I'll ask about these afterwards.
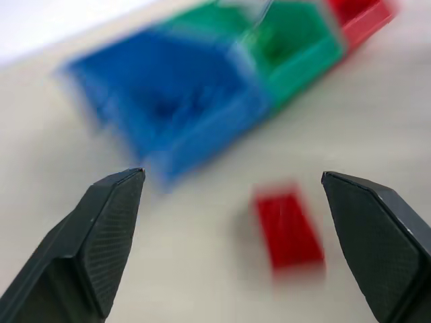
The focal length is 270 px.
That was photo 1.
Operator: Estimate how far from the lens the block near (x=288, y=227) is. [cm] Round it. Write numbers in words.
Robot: Seventeen centimetres.
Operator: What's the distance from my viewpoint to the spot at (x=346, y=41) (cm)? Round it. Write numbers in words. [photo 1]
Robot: Twenty-nine centimetres.
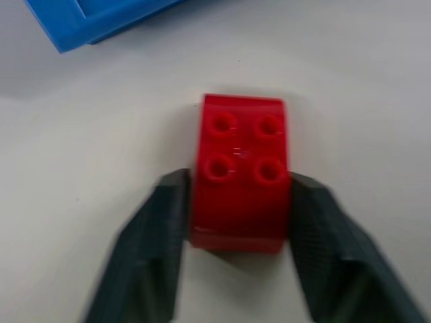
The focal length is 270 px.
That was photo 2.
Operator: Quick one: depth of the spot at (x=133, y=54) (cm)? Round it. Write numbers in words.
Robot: Thirteen centimetres.
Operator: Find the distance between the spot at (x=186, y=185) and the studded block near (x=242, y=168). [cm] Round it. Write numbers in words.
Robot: Two centimetres.
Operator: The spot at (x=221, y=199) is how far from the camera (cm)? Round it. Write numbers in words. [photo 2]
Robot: Nine centimetres.
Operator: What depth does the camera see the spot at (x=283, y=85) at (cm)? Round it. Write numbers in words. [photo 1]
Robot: Twenty-four centimetres.
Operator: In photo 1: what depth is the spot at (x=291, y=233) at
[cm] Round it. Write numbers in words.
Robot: Sixteen centimetres.
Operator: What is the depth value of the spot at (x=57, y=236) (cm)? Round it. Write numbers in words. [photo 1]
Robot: Six centimetres.
